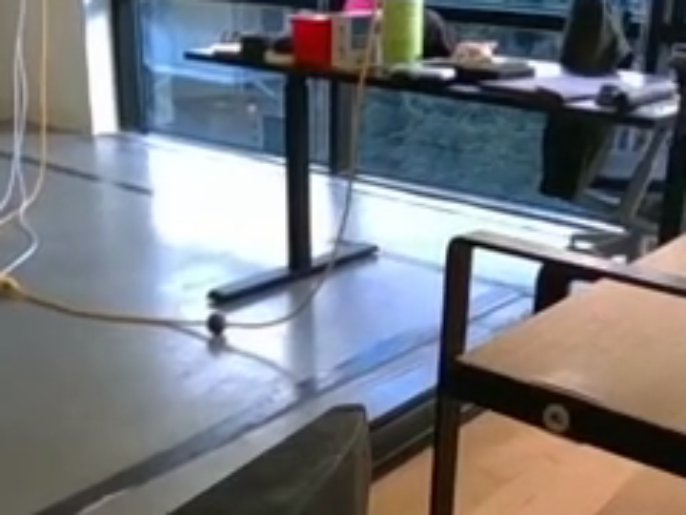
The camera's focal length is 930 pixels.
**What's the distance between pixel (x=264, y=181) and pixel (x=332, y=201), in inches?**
34.3 in.

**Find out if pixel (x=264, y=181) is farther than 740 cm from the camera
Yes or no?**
No.

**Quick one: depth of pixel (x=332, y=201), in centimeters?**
373.1 cm.

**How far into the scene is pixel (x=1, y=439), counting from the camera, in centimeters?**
224.7 cm.

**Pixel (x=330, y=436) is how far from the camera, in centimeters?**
9.3 cm.

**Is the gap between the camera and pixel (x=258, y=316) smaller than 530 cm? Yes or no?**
Yes.

